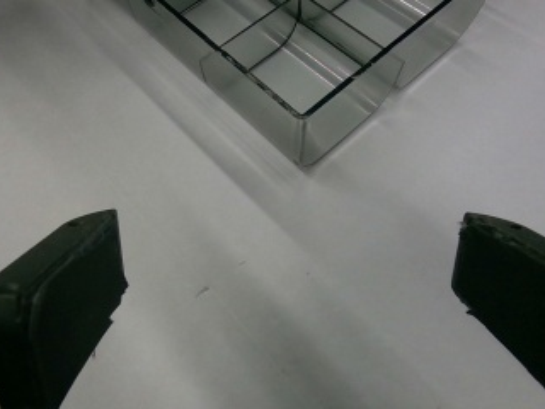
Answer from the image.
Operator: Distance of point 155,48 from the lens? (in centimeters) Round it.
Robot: It's 20 cm away.
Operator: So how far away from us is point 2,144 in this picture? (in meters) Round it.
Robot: Around 0.18 m.
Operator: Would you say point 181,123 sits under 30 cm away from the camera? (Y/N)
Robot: Y
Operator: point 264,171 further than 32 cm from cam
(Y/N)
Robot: N
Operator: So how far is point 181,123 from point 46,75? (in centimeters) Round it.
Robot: roughly 8 cm
